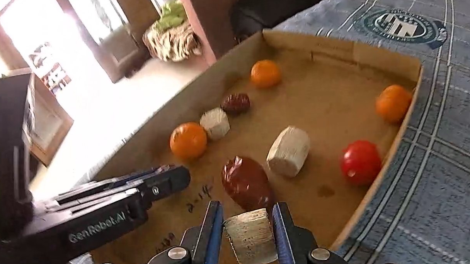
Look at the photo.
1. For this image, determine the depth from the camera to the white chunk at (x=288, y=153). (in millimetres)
161 millimetres.
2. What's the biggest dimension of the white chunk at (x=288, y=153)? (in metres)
0.04 metres.
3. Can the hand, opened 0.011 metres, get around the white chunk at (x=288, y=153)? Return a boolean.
False
